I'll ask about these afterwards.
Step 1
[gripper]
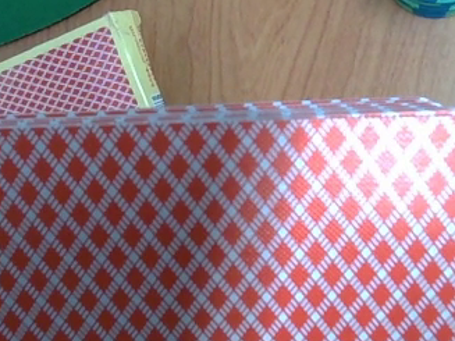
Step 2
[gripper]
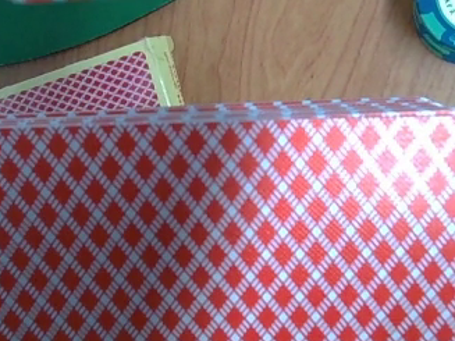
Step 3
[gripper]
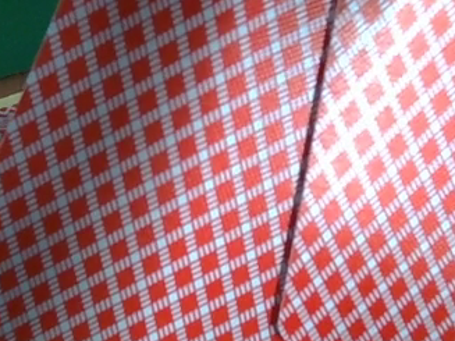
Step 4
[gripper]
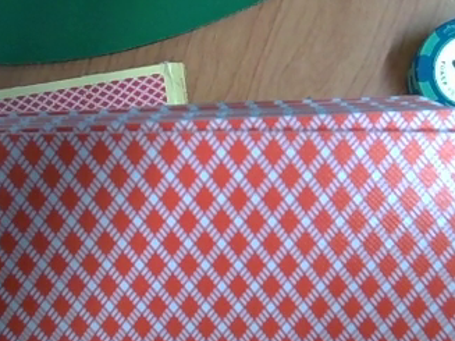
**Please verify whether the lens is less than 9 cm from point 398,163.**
Yep.

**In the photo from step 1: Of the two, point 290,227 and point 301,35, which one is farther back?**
Point 301,35.

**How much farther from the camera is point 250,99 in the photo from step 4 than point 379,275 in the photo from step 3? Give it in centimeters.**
15.8 cm.

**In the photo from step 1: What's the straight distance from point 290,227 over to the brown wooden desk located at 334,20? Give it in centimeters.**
14.9 cm.

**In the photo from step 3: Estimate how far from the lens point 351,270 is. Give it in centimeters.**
6.3 cm.

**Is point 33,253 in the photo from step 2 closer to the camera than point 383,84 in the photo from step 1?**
Yep.

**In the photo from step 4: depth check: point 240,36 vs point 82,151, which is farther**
Point 240,36.

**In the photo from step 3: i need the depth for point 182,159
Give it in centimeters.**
6.0 cm.

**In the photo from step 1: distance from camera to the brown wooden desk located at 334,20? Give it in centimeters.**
19.4 cm.

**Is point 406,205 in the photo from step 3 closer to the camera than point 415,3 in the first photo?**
Yep.

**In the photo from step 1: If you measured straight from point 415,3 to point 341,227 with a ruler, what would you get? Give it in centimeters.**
14.0 cm.

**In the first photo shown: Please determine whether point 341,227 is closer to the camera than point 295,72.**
Yep.

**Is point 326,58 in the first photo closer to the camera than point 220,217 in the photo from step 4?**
Nope.

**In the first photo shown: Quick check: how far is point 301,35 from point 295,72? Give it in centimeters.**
1.4 cm.

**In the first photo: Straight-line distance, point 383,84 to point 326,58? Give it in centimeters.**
2.3 cm.

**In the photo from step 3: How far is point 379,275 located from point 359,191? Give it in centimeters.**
1.1 cm.

